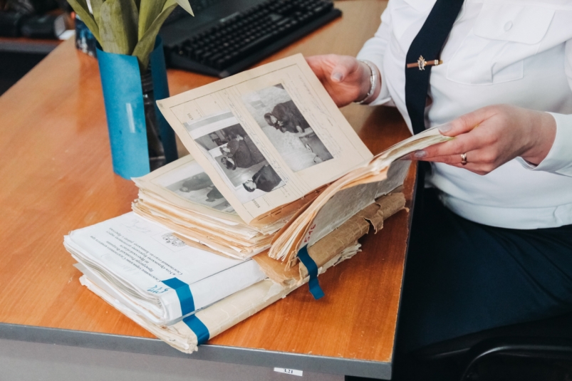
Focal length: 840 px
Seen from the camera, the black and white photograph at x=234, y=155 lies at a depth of 989 millimetres.
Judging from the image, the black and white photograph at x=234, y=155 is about 116 millimetres long.
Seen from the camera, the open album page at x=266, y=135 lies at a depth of 1019 millimetres.
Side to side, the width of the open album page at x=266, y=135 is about 199 millimetres.
